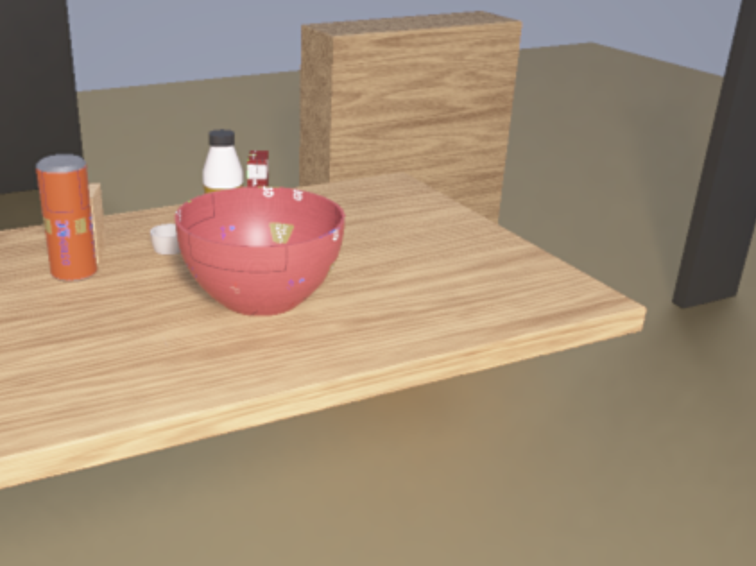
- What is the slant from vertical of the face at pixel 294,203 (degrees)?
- about 5°
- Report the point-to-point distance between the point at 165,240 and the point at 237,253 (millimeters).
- about 237 millimetres
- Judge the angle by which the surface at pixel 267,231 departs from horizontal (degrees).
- about 66°
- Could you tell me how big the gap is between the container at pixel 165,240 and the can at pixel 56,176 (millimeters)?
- about 79 millimetres
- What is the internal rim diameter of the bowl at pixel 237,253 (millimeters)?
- about 170 millimetres
